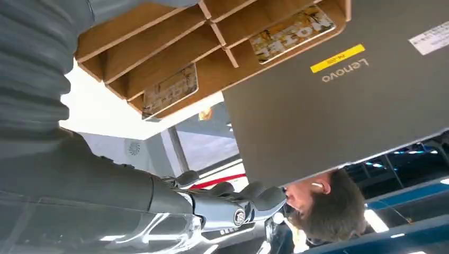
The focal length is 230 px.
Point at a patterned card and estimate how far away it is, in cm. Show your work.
Location: (309, 24)
Opposite edges: (254, 51), (326, 15)
Span in the image = sqrt((326 - 254)^2 + (51 - 15)^2) = 80 px
Physical span: about 5.5 cm
Depth = focal length * physical span / span in the image = 230 * 5.5 / 80 = 15.8 cm
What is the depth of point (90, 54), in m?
0.172
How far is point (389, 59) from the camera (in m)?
0.298
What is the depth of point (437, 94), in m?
0.262
